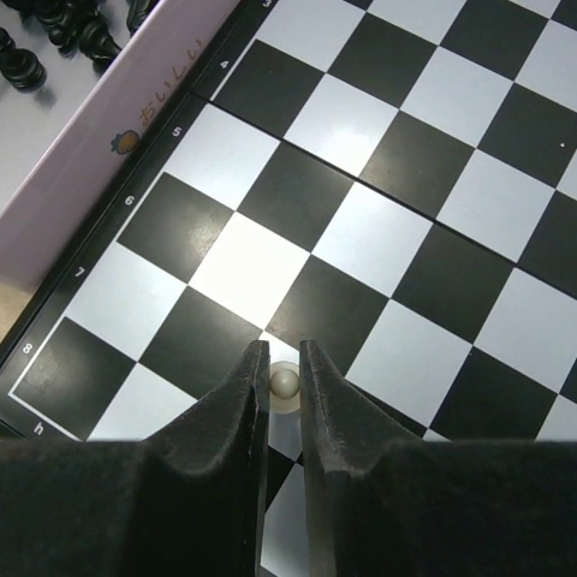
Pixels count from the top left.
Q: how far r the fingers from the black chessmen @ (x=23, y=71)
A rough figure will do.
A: The Euclidean distance from the gripper fingertips to the black chessmen @ (x=23, y=71) is 16 cm.
